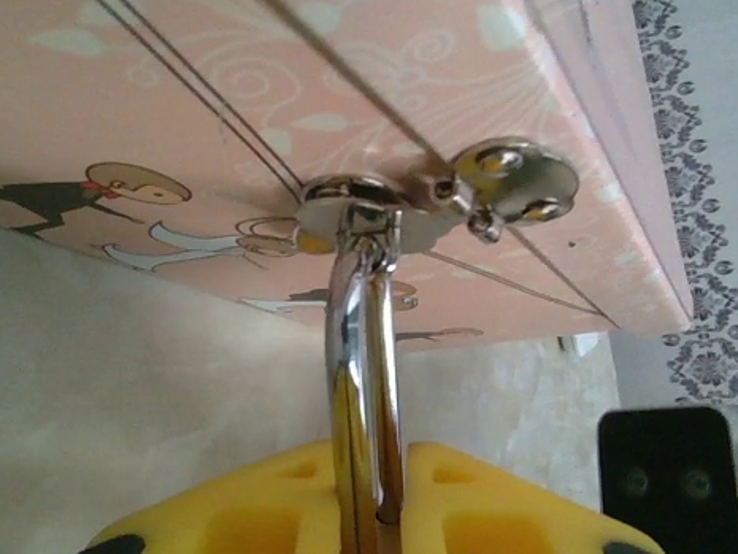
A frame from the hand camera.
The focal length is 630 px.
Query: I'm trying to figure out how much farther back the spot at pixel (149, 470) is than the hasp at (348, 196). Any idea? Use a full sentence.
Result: Along the optical axis, the spot at pixel (149, 470) lies beyond the hasp at (348, 196) by 3.8 cm.
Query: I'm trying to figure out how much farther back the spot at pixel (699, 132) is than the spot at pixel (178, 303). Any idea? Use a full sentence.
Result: Along the optical axis, the spot at pixel (699, 132) lies beyond the spot at pixel (178, 303) by 46.6 cm.
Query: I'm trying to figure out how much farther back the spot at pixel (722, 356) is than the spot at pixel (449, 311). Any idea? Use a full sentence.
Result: Along the optical axis, the spot at pixel (722, 356) lies beyond the spot at pixel (449, 311) by 42.6 cm.
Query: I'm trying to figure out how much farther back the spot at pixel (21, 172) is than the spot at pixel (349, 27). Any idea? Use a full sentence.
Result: Along the optical axis, the spot at pixel (21, 172) lies beyond the spot at pixel (349, 27) by 2.6 cm.
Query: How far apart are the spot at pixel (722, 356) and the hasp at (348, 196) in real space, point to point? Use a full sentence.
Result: The Euclidean distance from the spot at pixel (722, 356) to the hasp at (348, 196) measures 59.6 cm.
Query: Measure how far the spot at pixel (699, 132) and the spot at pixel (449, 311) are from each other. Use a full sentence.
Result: The Euclidean distance from the spot at pixel (699, 132) to the spot at pixel (449, 311) measures 56.0 cm.
